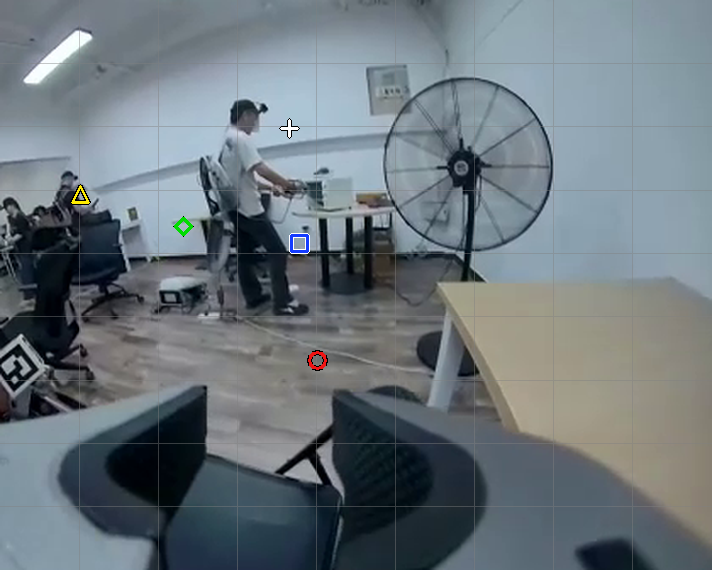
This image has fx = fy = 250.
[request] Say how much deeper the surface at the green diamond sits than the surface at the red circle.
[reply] by 1.69 metres
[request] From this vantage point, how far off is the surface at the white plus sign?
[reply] Its depth is about 2.70 metres.
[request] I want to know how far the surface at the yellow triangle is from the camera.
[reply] I'd say 2.62 metres.
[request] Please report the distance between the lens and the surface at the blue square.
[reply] About 3.35 metres.
